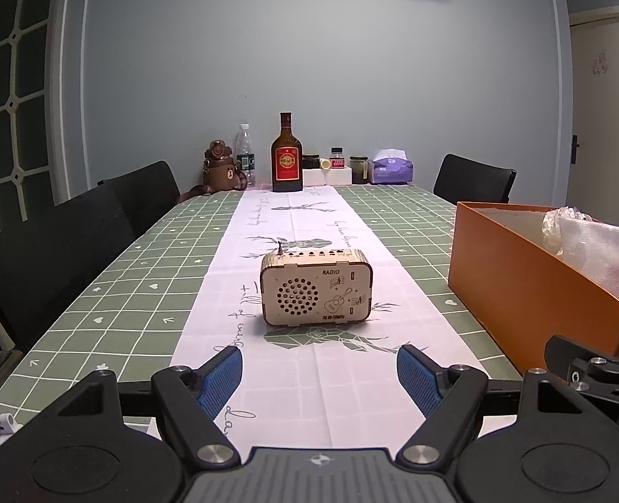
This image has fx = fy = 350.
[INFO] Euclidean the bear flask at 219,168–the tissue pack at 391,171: 0.58 m.
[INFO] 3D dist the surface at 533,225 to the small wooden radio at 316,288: 0.33 m.
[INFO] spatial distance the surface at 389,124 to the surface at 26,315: 1.23 m.
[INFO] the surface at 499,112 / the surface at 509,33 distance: 0.38 m.
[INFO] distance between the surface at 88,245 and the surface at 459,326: 0.60 m.
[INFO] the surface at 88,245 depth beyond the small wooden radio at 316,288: 0.19 m.
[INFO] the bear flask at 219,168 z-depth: 1.12 m.
